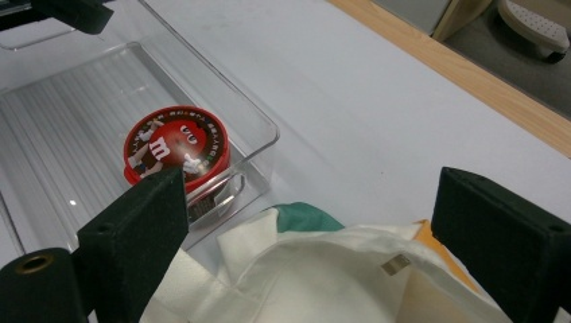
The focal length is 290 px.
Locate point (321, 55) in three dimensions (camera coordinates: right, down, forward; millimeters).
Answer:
(46, -132, 367)

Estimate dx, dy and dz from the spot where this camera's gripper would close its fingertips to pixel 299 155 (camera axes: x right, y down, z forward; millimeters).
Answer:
(5, -12, 170)

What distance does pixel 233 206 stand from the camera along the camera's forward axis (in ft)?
0.809

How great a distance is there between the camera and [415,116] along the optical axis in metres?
0.324

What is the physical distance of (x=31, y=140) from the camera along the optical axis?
0.870 feet

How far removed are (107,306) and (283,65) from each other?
327mm

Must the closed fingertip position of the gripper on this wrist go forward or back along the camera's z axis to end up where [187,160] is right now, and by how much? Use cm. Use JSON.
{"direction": "forward", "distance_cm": 6.4}

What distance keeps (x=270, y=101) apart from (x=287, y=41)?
4.34 inches

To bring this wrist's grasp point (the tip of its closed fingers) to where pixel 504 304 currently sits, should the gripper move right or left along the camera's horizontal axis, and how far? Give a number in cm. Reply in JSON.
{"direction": "right", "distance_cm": 4.5}

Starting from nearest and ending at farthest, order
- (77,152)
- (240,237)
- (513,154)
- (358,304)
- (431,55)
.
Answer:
(358,304), (240,237), (77,152), (513,154), (431,55)

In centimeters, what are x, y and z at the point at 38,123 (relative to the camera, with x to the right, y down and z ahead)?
(-23.4, -3.6, 27.6)

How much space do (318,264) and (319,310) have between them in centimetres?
2.5

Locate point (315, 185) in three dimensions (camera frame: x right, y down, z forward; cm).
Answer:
(2.8, 2.2, 26.6)

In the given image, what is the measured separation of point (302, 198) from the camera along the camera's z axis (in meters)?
0.258

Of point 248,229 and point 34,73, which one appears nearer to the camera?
point 248,229

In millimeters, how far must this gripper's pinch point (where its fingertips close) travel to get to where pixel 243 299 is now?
90

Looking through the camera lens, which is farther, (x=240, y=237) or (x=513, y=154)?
(x=513, y=154)

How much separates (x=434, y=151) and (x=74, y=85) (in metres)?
0.380

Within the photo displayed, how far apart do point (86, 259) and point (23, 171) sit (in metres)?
0.265

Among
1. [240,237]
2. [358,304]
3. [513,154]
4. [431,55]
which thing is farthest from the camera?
[431,55]

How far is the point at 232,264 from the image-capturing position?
18.8 centimetres

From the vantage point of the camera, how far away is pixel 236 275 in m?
0.186

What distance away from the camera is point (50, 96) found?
0.966ft

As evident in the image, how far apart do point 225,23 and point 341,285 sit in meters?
0.353

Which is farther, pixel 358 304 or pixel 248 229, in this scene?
pixel 248 229

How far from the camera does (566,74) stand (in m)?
1.387

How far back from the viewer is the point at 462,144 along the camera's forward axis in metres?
0.308
